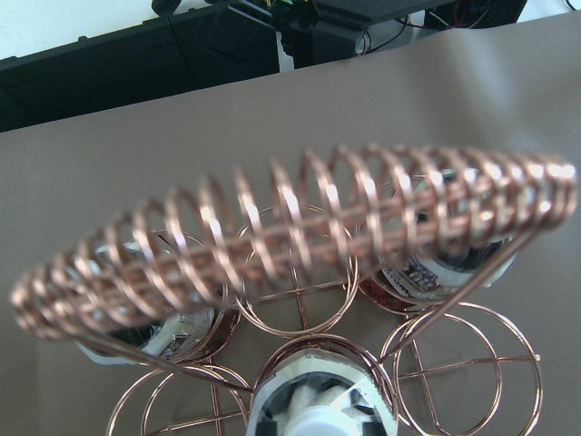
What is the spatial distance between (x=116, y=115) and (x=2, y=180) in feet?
0.44

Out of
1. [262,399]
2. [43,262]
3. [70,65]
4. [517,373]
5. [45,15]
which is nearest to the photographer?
[262,399]

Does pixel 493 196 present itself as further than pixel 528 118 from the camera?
No

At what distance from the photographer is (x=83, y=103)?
48.3 centimetres

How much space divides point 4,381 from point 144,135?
26.3 centimetres

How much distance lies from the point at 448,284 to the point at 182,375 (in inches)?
9.82

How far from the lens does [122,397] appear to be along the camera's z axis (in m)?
0.36

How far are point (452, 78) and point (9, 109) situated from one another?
19.16 inches

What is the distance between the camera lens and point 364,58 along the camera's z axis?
45.9 cm

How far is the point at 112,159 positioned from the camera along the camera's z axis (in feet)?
1.43

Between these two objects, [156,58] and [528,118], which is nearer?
[528,118]

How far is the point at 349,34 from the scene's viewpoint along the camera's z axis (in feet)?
1.45

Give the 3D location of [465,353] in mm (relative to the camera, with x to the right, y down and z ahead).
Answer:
(149, 114, 362)

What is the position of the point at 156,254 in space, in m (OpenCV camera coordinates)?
(-0.032, 0.008, 0.102)

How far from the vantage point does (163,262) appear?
0.09 m

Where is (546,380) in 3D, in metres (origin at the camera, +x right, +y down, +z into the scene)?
(0.214, 0.134, 0.352)

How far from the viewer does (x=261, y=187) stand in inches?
16.43

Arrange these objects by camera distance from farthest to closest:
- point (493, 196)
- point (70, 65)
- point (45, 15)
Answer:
point (45, 15) > point (70, 65) > point (493, 196)

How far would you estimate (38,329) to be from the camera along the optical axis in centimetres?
9.6

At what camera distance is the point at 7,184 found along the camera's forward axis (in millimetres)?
433

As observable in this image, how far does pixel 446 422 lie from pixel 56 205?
41.3 centimetres

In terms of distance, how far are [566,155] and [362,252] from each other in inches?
16.64
